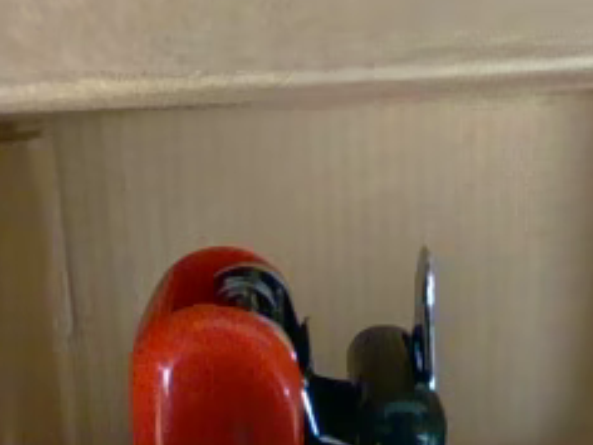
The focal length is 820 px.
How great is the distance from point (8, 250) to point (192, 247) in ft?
0.120

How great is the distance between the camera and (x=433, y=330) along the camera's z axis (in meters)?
0.171

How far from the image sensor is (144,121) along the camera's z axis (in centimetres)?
15.9

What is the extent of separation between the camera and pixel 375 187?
0.166 metres

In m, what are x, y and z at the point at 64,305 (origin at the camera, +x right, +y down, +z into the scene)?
(-0.046, 0.017, 0.162)

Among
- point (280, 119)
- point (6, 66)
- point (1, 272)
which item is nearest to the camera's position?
point (6, 66)

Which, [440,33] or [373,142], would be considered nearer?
[440,33]

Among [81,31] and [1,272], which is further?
[1,272]

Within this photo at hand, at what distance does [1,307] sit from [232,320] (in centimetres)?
8.1

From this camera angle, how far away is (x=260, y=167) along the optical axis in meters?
0.163

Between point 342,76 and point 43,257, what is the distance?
10.9 centimetres

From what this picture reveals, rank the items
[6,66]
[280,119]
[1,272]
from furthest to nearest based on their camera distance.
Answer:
[280,119]
[1,272]
[6,66]

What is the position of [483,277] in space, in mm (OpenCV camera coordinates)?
(39, 12, 171)

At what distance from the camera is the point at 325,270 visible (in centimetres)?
16.7

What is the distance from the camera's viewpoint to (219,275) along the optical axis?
79 mm

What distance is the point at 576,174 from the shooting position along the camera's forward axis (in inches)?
6.68

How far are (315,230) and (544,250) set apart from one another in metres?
0.049

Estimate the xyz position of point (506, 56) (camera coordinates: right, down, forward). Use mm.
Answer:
(16, -13, 64)

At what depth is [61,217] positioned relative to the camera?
0.527 ft

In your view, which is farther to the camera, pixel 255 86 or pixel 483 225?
pixel 483 225

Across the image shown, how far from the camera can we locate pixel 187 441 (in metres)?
0.070

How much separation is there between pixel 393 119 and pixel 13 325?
0.082m

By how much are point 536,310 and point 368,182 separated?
1.81 inches
